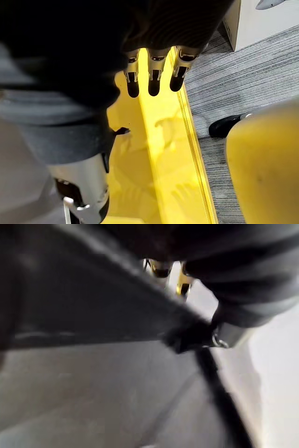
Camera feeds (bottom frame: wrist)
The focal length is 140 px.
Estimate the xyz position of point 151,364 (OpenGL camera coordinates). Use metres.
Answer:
(-0.002, -0.016, -0.087)

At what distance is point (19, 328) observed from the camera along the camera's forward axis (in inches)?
1.55

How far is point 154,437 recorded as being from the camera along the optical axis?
72 millimetres

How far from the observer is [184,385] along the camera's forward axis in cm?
11.9

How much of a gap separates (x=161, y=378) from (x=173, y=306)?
4.6 centimetres

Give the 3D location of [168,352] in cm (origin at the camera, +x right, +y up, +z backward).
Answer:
(1.1, -1.0, -10.5)

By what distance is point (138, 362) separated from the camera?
0.261 ft

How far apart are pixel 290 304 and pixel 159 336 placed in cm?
6.6

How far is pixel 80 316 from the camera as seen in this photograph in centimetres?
5.3

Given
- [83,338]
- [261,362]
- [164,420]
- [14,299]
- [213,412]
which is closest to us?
[14,299]

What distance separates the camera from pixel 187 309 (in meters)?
0.079

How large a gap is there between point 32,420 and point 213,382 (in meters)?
0.151

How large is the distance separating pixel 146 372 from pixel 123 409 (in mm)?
25

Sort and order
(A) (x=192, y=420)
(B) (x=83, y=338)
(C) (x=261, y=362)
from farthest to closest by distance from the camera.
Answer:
1. (C) (x=261, y=362)
2. (A) (x=192, y=420)
3. (B) (x=83, y=338)

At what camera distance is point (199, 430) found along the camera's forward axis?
0.123m

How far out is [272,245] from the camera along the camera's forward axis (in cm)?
4.4

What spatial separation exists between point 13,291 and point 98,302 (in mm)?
20

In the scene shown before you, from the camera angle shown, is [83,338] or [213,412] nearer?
[83,338]

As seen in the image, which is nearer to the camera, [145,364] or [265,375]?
[145,364]

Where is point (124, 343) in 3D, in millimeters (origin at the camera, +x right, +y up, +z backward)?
(-16, -2, -76)

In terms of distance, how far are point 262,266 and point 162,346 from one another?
70mm

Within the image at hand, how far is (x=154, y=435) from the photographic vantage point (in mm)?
72

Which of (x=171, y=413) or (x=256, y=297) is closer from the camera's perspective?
(x=256, y=297)
